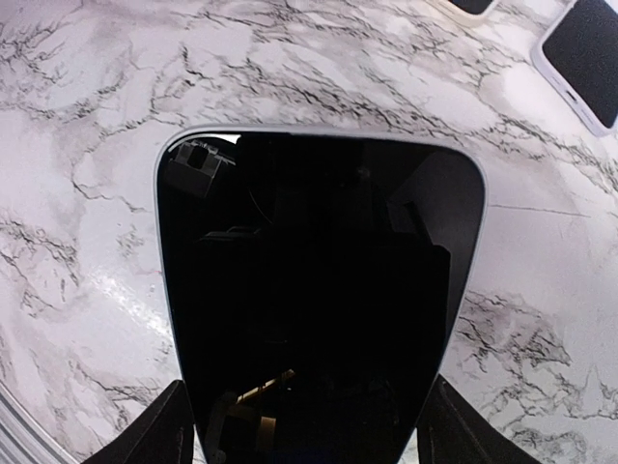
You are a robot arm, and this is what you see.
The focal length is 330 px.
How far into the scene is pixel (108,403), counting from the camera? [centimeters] About 14.5 cm.
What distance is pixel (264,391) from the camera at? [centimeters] Looks like 10.5 cm.
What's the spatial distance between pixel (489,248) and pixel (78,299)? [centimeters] Just about 21.6 cm.
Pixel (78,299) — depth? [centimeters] Roughly 15.1 cm from the viewpoint.
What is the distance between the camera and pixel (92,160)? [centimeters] It's about 15.8 cm away.
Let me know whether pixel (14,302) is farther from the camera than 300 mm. no
